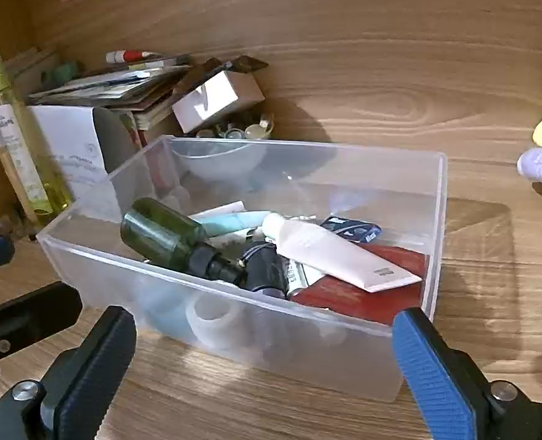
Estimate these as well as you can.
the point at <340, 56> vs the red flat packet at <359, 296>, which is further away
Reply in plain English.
Of the point at <340, 56> and the red flat packet at <359, 296>, the one farther from the camera is the point at <340, 56>.
